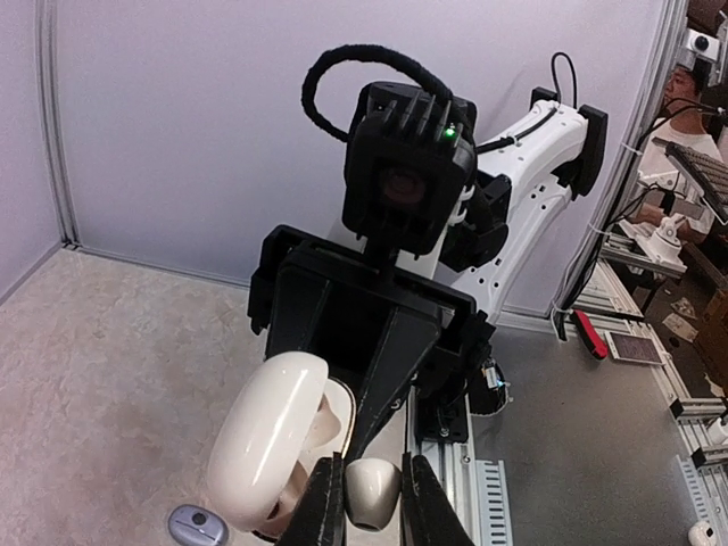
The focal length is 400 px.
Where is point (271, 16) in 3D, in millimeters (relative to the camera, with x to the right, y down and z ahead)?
(-133, -366, 481)

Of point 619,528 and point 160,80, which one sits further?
point 160,80

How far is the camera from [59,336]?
19.23 inches

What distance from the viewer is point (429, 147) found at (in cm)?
10.7

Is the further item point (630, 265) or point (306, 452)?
point (630, 265)

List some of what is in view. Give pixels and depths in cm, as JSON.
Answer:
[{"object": "white earbud", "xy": [372, 487], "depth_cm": 8.1}, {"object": "marbled table", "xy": [102, 375], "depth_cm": 45.8}, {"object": "open white charging case", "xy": [271, 438], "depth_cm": 8.7}]

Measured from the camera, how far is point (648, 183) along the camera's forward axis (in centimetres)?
55.4

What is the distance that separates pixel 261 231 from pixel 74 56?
1.609 feet

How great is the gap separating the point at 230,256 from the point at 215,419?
0.345 metres

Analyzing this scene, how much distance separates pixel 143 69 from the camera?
1.732 ft

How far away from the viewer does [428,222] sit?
13.0 centimetres

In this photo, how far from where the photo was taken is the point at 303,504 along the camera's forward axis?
70 millimetres

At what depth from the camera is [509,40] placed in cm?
47.1

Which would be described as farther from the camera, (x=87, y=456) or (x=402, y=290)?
(x=87, y=456)

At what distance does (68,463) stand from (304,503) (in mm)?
468

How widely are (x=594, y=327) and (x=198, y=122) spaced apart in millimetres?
829

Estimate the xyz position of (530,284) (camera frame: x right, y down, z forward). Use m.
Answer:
(0.304, 0.021, 0.698)

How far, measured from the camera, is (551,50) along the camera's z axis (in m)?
0.470
